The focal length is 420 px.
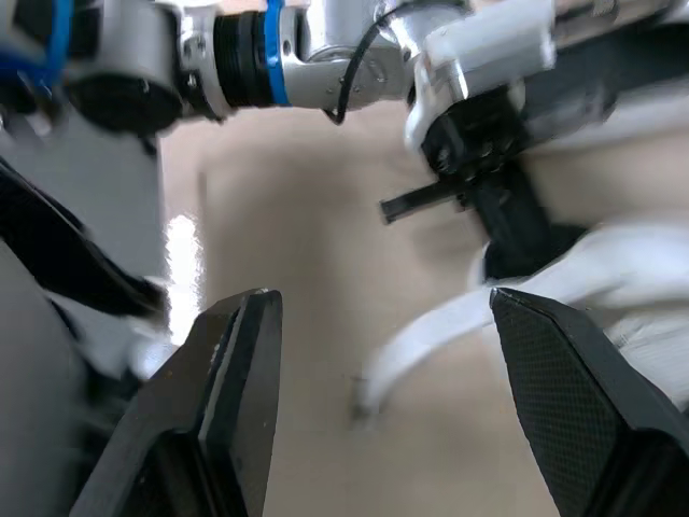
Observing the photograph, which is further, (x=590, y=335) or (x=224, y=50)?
(x=224, y=50)

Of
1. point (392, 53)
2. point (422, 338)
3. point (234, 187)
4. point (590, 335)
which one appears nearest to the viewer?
point (590, 335)

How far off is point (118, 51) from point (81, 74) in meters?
0.025

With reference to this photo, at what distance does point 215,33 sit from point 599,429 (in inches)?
10.58

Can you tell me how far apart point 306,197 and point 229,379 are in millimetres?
236

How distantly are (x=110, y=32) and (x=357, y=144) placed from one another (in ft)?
0.556

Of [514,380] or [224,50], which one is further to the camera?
[224,50]

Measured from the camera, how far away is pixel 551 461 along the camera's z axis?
7.5 cm

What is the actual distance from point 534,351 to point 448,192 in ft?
0.499

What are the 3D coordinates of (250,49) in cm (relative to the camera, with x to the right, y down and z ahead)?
(-5.6, -12.5, 24.4)

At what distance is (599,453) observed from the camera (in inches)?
2.44

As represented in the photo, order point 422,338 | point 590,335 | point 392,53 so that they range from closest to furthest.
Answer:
1. point 590,335
2. point 422,338
3. point 392,53

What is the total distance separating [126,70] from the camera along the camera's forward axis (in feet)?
0.766

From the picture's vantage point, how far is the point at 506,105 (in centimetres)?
19.2

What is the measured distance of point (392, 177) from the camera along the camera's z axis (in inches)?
11.33

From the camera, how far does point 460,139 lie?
19.4cm

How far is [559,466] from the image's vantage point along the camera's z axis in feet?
0.239

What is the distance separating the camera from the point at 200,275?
0.266 m

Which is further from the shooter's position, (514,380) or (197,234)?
(197,234)

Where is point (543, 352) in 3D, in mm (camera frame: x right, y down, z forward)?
(37, 17, 78)

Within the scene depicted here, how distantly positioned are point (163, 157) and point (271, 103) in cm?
13.7

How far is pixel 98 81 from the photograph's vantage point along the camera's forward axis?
0.235 m

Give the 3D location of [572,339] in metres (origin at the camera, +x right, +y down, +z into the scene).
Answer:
(0.039, 0.013, 0.071)
